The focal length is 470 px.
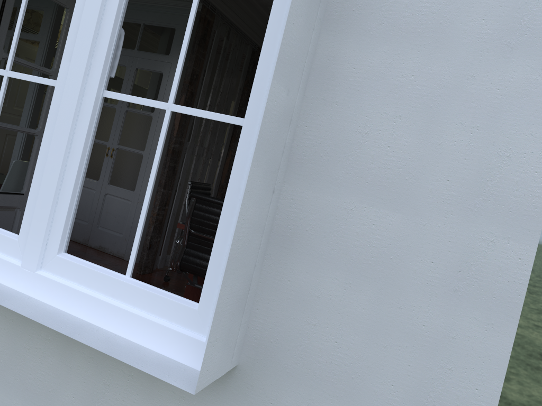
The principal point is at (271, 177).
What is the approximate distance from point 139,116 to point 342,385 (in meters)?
4.36

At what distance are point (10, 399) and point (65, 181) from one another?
87cm

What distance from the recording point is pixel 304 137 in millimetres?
1417

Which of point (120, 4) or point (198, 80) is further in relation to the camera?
point (198, 80)

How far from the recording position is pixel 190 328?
1.36m

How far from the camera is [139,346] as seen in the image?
1.39m

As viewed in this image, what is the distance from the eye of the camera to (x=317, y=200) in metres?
1.39

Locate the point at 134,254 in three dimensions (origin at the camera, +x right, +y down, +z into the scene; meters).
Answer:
(-0.43, 0.25, 1.48)

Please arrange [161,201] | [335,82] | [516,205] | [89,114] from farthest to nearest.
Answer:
[161,201], [89,114], [335,82], [516,205]

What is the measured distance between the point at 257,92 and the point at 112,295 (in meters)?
0.78

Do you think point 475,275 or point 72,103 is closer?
point 475,275

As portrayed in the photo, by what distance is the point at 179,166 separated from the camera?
192 inches

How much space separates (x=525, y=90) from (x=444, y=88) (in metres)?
0.20

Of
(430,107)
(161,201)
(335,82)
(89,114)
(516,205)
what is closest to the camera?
(516,205)

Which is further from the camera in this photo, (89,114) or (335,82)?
(89,114)

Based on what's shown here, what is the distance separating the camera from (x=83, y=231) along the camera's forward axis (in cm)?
527

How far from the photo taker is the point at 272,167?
1325 millimetres

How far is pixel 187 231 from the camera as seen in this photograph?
3376 mm

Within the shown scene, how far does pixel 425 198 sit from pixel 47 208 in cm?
121

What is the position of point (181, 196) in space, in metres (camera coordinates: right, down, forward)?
(-1.48, 0.33, 7.76)

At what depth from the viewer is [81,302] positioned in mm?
1491

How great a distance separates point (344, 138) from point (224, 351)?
69 centimetres

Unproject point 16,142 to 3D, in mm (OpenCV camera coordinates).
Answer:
(-1714, -228, 3153)
